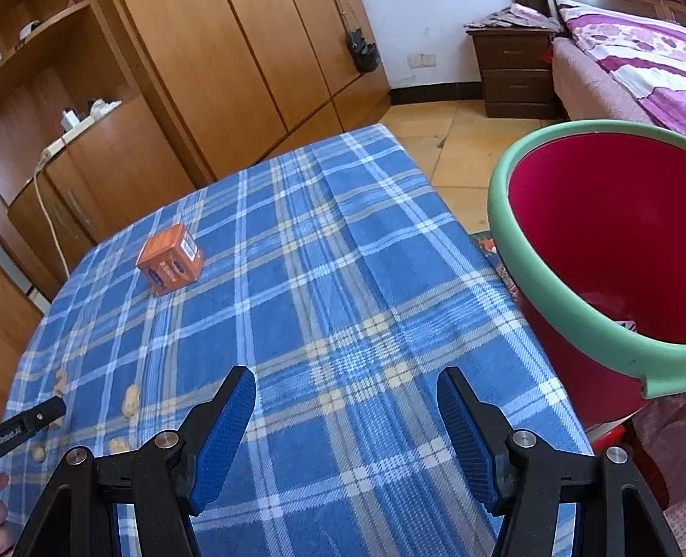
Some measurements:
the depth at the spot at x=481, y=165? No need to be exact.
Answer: 129 centimeters
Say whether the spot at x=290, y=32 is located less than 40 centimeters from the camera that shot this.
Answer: no
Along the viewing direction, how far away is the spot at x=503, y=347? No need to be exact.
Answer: 16 centimeters
